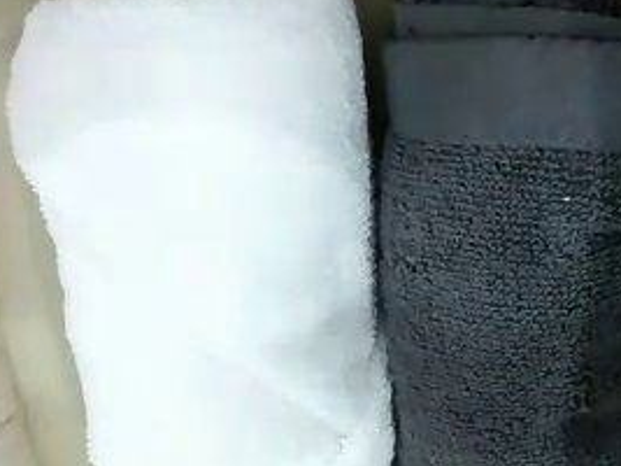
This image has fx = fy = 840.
<question>Depth-wise, the dark grey towel at pixel column 543, row 366 or the surface at column 331, row 392: which comes first?</question>
<answer>The dark grey towel at pixel column 543, row 366</answer>
<question>i need the depth for the surface at column 210, row 455</question>
<answer>18.3 cm</answer>
<question>How far are the surface at column 108, row 297 and the white towel at pixel column 215, row 394 from each other?</question>
<answer>3.1 cm</answer>
